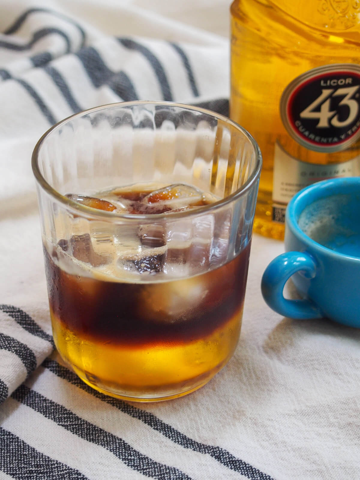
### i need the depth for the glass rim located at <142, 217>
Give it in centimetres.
The glass rim located at <142, 217> sits about 30.2cm away.

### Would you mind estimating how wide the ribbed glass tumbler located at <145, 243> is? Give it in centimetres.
7.6cm wide.

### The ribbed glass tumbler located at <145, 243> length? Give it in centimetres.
Looks like 11.1cm.

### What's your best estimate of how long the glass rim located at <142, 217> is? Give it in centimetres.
8.0cm, roughly.

